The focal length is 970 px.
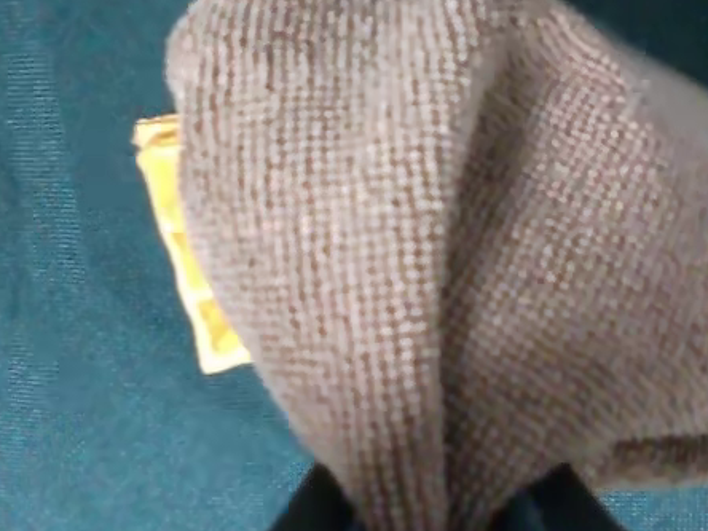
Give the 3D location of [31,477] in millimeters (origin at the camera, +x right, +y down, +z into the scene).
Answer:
(-126, 82, 391)

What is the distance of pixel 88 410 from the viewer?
376mm

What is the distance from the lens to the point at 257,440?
1.198 feet

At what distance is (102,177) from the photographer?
13.61 inches

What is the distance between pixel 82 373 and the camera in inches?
14.64

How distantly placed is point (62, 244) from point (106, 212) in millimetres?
22

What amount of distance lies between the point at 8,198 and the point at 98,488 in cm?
11.7

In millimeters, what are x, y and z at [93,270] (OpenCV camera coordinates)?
(-94, 2, 358)

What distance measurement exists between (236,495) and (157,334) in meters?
0.069

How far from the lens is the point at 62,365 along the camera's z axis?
37.2 cm

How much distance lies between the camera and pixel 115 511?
1.270ft

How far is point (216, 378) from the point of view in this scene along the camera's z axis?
36.1 centimetres

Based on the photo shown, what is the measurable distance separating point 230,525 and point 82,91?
17.1 cm

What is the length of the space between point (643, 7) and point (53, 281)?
0.227 meters

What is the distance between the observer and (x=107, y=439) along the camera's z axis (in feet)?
1.241

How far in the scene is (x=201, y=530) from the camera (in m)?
0.382

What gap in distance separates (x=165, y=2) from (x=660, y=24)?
0.521ft

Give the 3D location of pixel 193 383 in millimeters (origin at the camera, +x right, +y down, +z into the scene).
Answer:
(-59, 43, 363)
